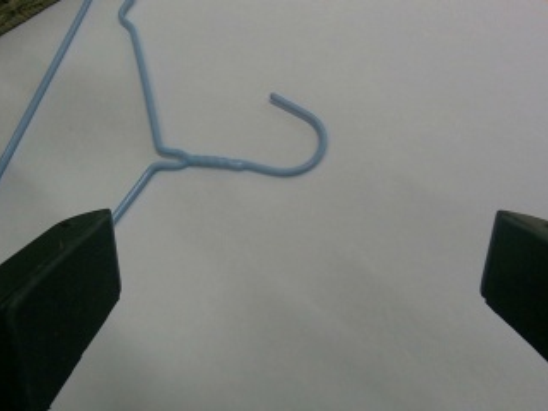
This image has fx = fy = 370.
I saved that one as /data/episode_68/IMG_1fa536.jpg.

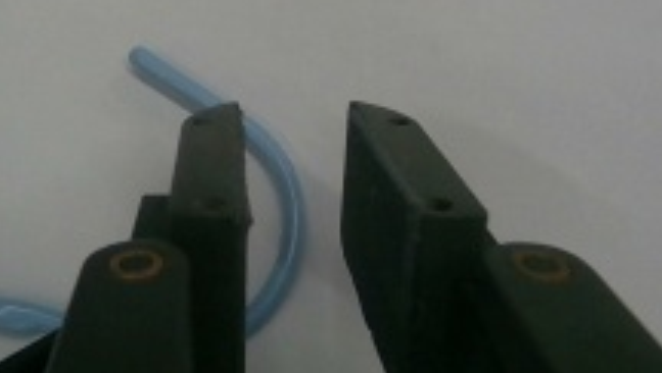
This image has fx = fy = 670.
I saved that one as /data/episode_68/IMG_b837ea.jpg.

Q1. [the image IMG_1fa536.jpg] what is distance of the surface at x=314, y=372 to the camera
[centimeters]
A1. Close to 16.7 centimetres.

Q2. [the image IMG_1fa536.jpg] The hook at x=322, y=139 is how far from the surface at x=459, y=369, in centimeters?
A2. Roughly 13.7 centimetres in a straight line.

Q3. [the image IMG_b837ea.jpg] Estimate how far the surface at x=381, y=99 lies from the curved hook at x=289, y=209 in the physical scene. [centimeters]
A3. Roughly 3.0 centimetres.

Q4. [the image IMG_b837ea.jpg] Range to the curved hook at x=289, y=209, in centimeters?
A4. Estimated at 12.8 centimetres.

